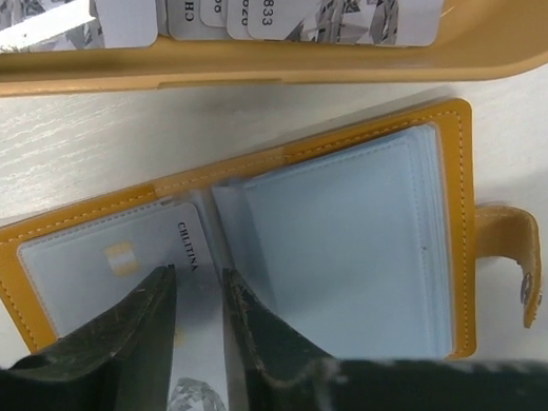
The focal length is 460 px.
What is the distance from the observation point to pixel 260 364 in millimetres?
70

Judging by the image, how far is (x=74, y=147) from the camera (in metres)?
0.130

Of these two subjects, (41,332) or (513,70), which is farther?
(41,332)

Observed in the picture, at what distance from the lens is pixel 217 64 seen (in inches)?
4.35

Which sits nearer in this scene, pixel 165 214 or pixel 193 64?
pixel 193 64

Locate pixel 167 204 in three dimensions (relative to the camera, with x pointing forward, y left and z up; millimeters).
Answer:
(137, 33, 0)

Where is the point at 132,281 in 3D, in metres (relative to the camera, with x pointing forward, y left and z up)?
(0.142, 0.046, -0.025)

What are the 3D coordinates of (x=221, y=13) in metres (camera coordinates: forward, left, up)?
(0.122, 0.014, 0.051)

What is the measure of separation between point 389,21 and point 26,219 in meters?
0.121

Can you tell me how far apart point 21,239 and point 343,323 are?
0.361 feet

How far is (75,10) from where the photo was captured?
0.314ft

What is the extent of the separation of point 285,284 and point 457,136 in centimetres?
7.2

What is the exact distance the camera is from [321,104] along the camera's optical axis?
0.472 feet

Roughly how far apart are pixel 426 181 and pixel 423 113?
0.021m

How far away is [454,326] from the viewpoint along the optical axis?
0.584 ft

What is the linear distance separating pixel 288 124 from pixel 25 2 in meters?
0.078

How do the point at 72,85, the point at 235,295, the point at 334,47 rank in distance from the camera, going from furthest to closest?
the point at 334,47 > the point at 235,295 > the point at 72,85

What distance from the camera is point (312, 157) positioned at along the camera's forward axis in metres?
0.144

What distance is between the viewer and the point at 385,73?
4.03 inches

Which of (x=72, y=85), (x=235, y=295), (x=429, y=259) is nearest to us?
(x=72, y=85)

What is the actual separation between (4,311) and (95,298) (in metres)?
0.034

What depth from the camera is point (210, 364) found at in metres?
0.159

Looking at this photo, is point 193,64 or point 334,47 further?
point 334,47
